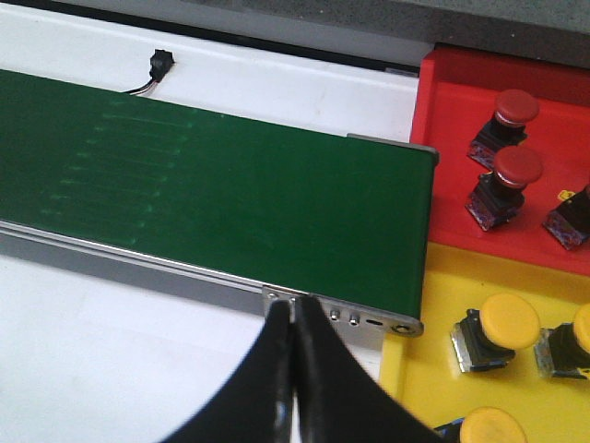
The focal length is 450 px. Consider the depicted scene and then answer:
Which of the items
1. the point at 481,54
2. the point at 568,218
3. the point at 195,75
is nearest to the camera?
the point at 568,218

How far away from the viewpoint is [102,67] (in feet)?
1.776

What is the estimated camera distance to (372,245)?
33.5 cm

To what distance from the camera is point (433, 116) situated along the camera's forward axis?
495 mm

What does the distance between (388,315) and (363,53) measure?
0.346 meters

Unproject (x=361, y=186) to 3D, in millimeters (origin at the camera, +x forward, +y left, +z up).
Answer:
(363, -56, 19)

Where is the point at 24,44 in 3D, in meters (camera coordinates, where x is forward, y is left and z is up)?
(0.563, 0.329, 0.204)

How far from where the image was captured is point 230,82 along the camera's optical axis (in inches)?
20.82

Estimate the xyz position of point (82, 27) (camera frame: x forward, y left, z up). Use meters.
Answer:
(0.582, 0.266, 0.233)

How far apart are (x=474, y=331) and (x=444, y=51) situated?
30.8cm

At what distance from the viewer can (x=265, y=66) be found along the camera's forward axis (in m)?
0.543

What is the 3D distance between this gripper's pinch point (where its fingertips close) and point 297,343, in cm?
2.7

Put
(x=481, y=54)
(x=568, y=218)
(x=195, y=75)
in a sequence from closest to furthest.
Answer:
(x=568, y=218)
(x=481, y=54)
(x=195, y=75)

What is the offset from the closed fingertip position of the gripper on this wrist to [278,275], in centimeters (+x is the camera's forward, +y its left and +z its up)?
(20.4, 1.2, -1.4)

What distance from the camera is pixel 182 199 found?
13.94 inches

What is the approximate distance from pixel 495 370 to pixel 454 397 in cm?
4.0

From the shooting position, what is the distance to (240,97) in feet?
1.690

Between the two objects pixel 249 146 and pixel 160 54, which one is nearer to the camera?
pixel 249 146

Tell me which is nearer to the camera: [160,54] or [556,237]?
[556,237]

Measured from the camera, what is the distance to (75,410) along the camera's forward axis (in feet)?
1.117

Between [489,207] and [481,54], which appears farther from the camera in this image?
[481,54]

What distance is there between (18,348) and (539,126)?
53.5cm

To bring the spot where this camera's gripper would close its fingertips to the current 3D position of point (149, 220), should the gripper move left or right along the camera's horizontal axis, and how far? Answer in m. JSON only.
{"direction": "left", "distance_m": 0.110}

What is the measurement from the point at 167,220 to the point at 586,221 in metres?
0.340

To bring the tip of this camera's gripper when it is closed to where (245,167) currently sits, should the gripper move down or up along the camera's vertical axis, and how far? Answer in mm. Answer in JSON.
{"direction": "up", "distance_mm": 68}

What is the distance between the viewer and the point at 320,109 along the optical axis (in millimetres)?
505

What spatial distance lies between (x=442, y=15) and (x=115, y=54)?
0.376 meters
